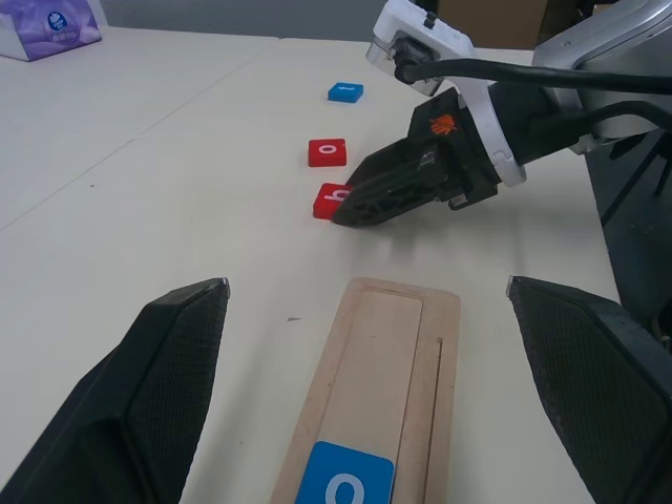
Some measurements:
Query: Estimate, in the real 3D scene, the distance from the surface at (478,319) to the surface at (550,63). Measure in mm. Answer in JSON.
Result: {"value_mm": 130}
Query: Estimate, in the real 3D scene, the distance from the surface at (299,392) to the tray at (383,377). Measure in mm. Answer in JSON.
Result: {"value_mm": 38}
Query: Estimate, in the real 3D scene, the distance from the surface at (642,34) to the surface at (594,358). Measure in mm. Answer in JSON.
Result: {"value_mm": 175}
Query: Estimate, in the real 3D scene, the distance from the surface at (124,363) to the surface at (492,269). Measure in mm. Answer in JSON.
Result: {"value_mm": 213}
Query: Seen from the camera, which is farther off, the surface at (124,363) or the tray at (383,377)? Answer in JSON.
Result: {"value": "tray at (383,377)"}
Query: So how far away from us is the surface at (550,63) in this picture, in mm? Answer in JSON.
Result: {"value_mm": 196}
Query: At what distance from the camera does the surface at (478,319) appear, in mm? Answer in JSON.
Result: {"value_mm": 211}
